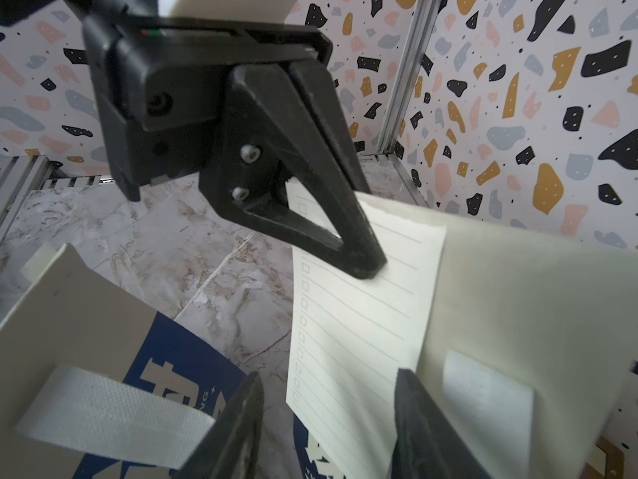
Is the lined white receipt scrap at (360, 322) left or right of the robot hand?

Right, no doubt.

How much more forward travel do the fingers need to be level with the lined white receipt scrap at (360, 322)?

Estimated 0.027 metres.

